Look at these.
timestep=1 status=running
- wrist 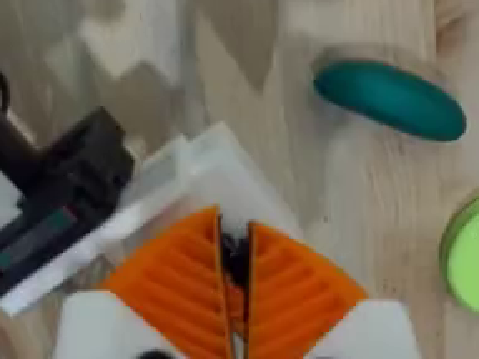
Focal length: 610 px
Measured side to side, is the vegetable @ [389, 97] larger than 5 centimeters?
No
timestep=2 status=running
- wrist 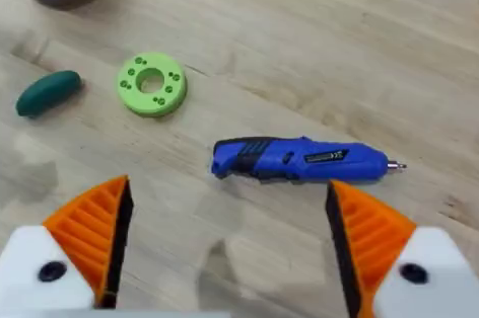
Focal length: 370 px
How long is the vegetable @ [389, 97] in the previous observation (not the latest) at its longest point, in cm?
9.0 centimeters
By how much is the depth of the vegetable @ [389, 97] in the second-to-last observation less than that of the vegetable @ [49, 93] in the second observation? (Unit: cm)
14.6 centimeters
